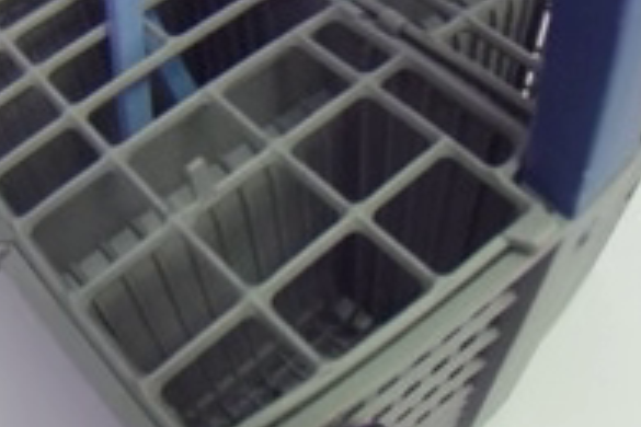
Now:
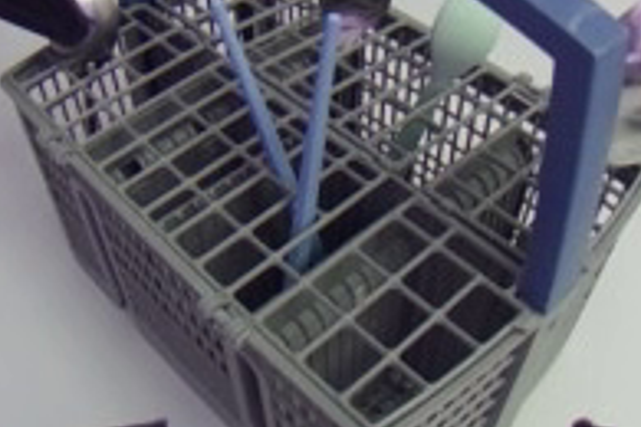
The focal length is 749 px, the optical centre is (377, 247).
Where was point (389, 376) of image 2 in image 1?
[249, 339]
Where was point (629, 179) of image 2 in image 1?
out of view
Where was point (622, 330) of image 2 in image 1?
out of view
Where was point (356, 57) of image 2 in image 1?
out of view
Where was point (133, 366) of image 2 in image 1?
out of view
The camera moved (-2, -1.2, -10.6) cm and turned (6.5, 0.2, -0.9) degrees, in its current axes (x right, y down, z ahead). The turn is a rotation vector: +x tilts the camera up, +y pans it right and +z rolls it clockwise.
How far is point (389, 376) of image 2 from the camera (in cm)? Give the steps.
Same point in image 1: (249, 339)
Lens distortion: small
Without the rotation = (249, 339) rotated by (-6.5, -0.2, 0.9) degrees = (242, 425)
Disparity in x = 242 - 389 = -147 px
Pixels from centre = 242 - 377 = -135 px
Depth = (focal length · move right - pixels from centre · move ahead) / disparity = (749 · (-2) - (-135) · (-10.6)) / (-147) = (-1498 - 1431) / (-147) = -2929 / (-147) = 19.9 cm
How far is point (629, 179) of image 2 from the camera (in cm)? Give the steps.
Same point in image 1: out of view, so can't triangulate
Estimated depth ≈ 25.4 cm
